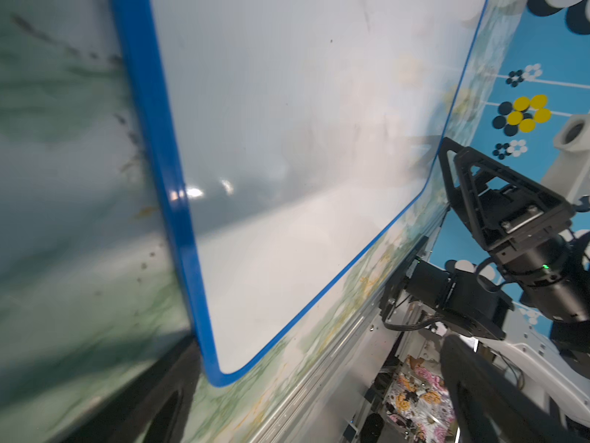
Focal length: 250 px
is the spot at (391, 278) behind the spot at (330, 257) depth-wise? Yes
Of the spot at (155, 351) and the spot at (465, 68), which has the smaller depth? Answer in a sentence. Of the spot at (155, 351) and the spot at (465, 68), the camera is closer to the spot at (155, 351).
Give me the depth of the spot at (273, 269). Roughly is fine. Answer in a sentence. The camera sees the spot at (273, 269) at a depth of 13cm.
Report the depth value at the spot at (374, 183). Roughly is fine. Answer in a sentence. The camera's distance to the spot at (374, 183) comes out to 19cm.
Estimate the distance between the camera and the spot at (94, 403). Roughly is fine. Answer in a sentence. As far as I can tell, the spot at (94, 403) is 8cm from the camera.
